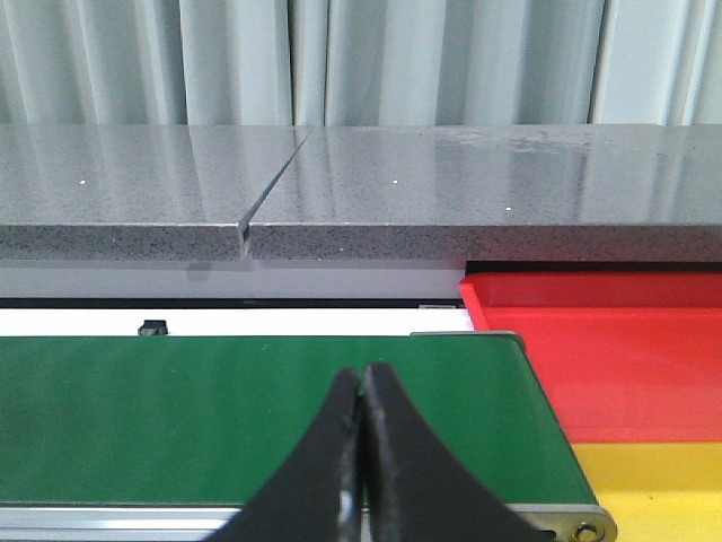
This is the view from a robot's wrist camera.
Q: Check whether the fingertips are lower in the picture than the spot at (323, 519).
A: no
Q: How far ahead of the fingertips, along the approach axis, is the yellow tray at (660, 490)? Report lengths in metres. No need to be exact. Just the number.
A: 0.17
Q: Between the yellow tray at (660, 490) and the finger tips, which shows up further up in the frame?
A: the finger tips
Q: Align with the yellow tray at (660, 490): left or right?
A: right
